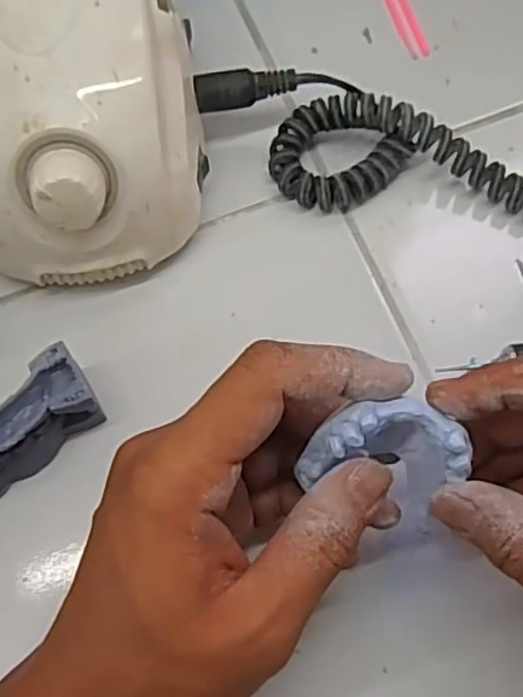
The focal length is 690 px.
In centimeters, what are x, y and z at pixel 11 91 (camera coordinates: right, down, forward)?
(-9.2, -9.3, 26.8)

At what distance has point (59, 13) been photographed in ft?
0.900

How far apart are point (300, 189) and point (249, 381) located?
0.151 metres

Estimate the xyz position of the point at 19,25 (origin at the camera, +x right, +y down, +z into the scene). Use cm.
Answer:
(-8.9, -11.7, 27.3)

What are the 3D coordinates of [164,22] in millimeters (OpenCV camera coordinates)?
(-38, -126, 293)

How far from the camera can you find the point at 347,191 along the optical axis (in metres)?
0.326

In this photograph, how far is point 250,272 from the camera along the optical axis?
0.324 metres

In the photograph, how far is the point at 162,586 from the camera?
0.196 metres

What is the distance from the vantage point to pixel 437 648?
26.0 cm

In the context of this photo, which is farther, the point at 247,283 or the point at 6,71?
the point at 247,283

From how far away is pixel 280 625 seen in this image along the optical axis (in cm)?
19.8

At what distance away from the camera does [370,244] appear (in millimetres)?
332

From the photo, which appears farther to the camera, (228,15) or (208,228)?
(228,15)

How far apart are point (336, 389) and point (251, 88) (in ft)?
0.559

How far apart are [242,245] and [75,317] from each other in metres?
0.084

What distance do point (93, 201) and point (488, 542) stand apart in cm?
18.8

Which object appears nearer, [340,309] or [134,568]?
[134,568]

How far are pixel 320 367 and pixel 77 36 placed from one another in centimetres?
16.0

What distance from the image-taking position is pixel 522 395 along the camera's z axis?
210 millimetres

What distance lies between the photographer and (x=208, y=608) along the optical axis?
198 mm

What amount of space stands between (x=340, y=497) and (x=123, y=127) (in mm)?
164

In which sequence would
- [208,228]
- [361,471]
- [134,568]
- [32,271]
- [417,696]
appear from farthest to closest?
[208,228]
[32,271]
[417,696]
[361,471]
[134,568]

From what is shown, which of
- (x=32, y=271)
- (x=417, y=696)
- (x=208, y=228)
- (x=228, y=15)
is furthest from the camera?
(x=228, y=15)
